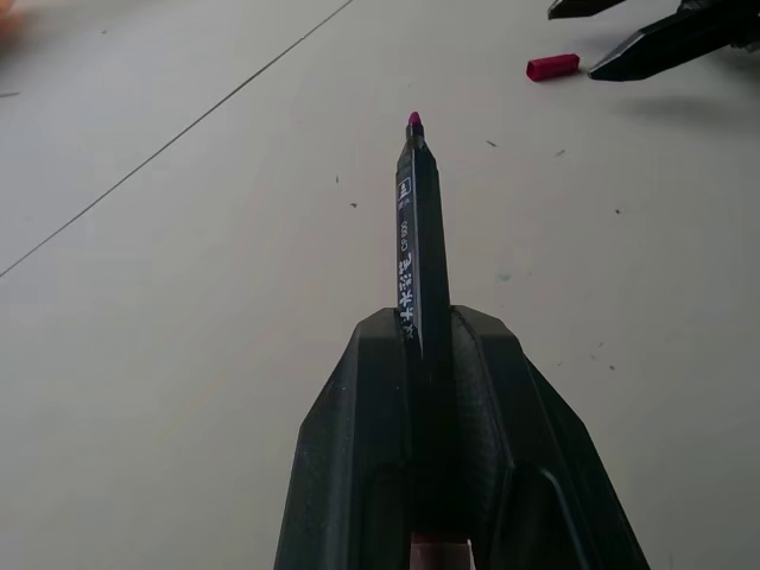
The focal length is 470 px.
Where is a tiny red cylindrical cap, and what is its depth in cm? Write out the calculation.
Pixel: (558, 65)
Edge pixels: (526, 72), (579, 62)
Size in the image = √((579 − 526)² + (72 − 62)²) = 54 px
Actual size ≈ 3.1 cm
Depth = focal length × actual size / size in the image = 470 × 3.1 / 54 = 27.0 cm
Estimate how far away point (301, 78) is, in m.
0.277
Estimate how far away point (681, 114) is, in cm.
24.1
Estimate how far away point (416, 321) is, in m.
0.087
